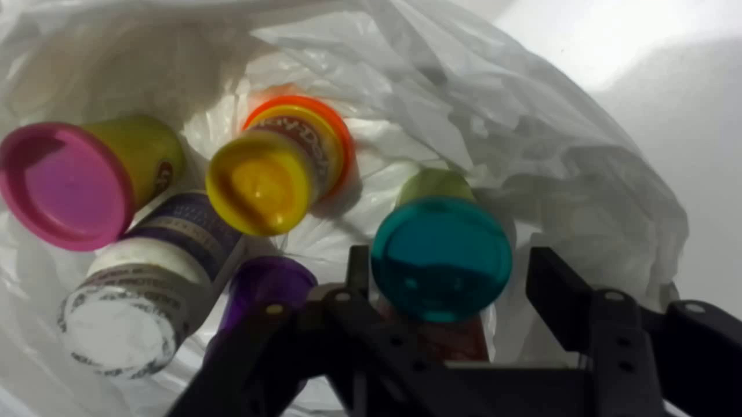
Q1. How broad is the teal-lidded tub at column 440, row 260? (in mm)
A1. 49 mm, roughly.

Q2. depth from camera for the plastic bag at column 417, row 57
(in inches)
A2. I'd say 5.2 in.

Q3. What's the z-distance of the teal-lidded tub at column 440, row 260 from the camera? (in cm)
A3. 15.0 cm from the camera.

